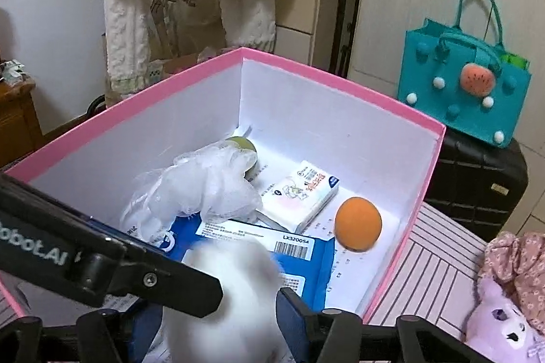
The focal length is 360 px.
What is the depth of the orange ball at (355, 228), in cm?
29.1
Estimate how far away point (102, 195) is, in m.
0.261
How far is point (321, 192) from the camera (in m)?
0.298
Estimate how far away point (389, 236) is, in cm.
28.7
